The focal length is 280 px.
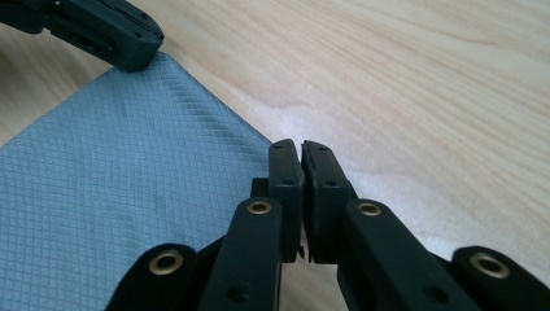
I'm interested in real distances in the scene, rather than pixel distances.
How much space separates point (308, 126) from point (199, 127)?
0.167 feet

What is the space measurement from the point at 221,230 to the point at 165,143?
0.054 meters

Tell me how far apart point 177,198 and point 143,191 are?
0.051 feet

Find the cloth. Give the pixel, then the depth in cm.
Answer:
[130,175], 12.2 cm

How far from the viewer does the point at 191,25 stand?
0.169m

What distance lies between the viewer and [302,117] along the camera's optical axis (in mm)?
134

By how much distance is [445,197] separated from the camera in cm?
11.3

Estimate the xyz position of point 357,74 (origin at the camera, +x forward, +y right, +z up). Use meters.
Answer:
(0.144, 0.042, 0.041)

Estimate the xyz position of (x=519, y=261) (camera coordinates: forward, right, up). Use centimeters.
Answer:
(10.1, 8.8, -3.8)

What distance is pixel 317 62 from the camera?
0.490 ft

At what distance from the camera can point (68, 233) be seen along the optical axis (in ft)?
0.367

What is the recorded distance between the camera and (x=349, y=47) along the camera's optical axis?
6.03 inches

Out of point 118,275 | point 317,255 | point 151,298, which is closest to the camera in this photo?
point 151,298

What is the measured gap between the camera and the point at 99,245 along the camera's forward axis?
10.9 cm

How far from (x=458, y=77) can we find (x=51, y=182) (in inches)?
7.76

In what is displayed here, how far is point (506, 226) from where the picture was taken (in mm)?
106

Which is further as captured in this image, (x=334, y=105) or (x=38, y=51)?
(x=38, y=51)

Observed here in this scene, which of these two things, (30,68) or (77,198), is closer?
(77,198)
